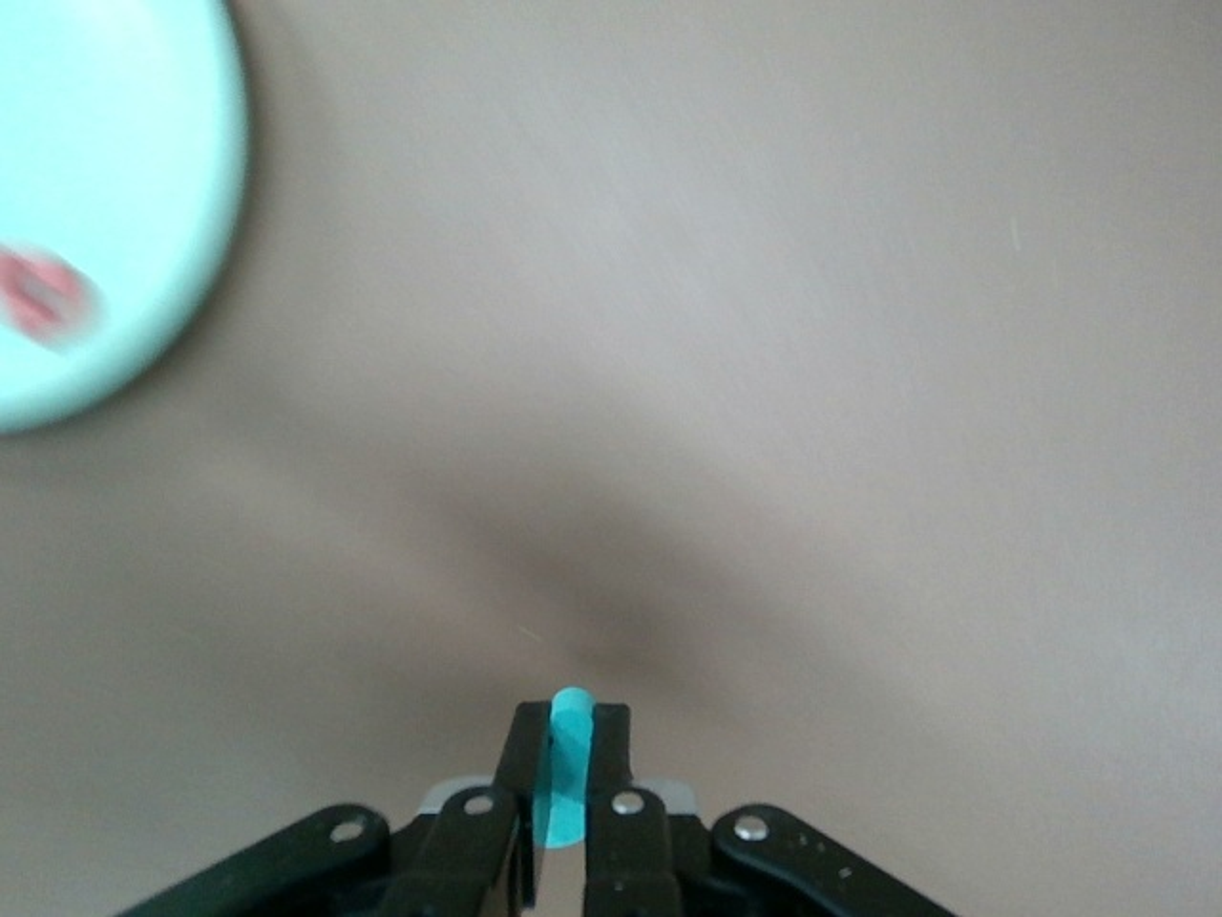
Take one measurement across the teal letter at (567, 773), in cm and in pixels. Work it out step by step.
Physical span ≈ 3.3 cm
Edge pixels: (562, 844), (574, 688)
Span in pixels = sqrt((574 - 562)^2 + (844 - 688)^2) = 156 px
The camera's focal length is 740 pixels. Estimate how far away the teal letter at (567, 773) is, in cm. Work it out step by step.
Distance from the camera = focal length * physical span / span in pixels = 740 * 3.3 / 156 = 15.7 cm
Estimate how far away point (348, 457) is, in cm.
25.3
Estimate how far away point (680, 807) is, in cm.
16.1
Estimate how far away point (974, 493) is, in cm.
25.3
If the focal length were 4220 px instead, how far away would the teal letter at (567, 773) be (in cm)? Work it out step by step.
Distance from the camera = focal length * physical span / span in pixels = 4220 * 3.3 / 156 = 89.3 cm
